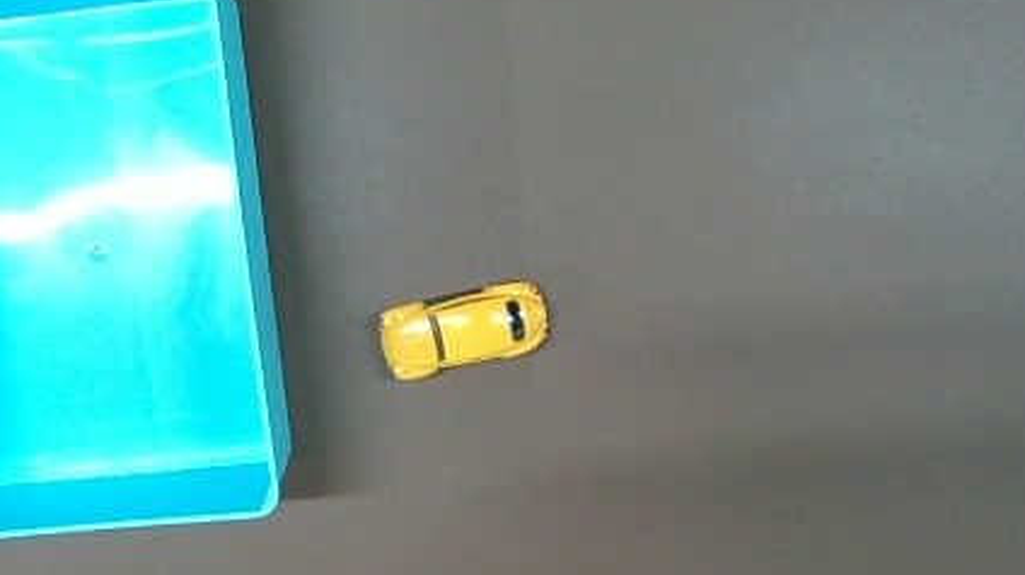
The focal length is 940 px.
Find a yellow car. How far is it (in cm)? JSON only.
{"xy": [496, 322], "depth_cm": 58.5}
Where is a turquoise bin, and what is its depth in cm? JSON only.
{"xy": [22, 112], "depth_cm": 59.8}
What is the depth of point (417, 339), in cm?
59.1
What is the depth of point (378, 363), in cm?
62.1
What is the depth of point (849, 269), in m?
0.60
